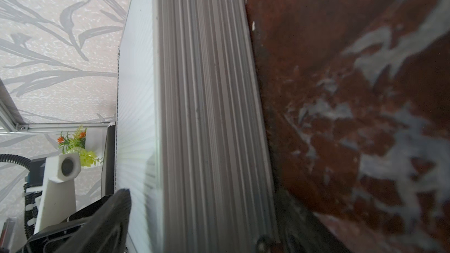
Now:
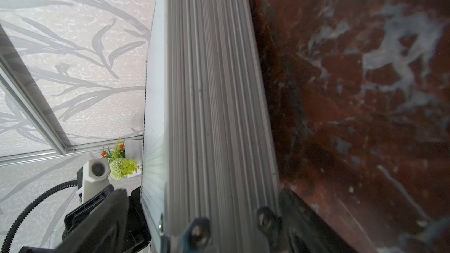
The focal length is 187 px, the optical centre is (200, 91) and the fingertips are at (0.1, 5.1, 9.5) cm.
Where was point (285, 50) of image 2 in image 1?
[271, 105]
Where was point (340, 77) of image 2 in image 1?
[330, 166]
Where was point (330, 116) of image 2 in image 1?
[310, 204]
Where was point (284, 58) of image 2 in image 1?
[269, 113]
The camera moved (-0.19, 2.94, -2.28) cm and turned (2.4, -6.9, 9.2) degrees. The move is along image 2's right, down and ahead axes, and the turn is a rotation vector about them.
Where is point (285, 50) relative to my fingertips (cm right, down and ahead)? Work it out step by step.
In image 1: (271, 105)
Lens distortion: small
Corrected for the turn = (271, 105) rotated by (-2.4, 6.9, -9.2) degrees = (300, 100)
Parallax in y = 100 − 50 = 50 px
Pixels from centre = 100 − 91 = 9 px
Depth = (focal length × move down − pixels from centre × move ahead) / parallax = (187 × 2.94 − 9 × (-2.28)) / 50 = (549.78 − (-20.52)) / 50 = 570.3 / 50 = 11.4 cm
Right of the camera ≈ 5.2 cm
Down from the camera ≈ -2.3 cm
Offset = (right, down, depth) − fingertips = (5.2, -2.3, 11.4) − (0.1, 5.1, 9.5) = (5.1, -7.4, 1.9) cm
Between the fingers? no
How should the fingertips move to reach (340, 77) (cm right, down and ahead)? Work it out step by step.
In image 1: (330, 166)
Lens distortion: small
Corrected for the turn = (330, 166) rotated by (-2.4, 6.9, -9.2) degrees = (382, 157)
Parallax in y = 157 − 77 = 80 px
Pixels from centre = 157 − 91 = 66 px
Depth = (focal length × move down − pixels from centre × move ahead) / parallax = (187 × 2.94 − 66 × (-2.28)) / 80 = (549.78 − (-150.48)) / 80 = 700.26 / 80 = 8.8 cm
Right of the camera = (x − centre x) × depth / focal length = (340 − 200) × 8.8 / 187 = 6.6 cm
Down from the camera = (y − centre y) × depth / focal length = (77 − 91) × 8.8 / 187 = -0.7 cm
Offset = (right, down, depth) − fingertips = (6.6, -0.7, 8.8) − (0.1, 5.1, 9.5) = (6.5, -5.8, -0.7) cm
Between the fingers? no
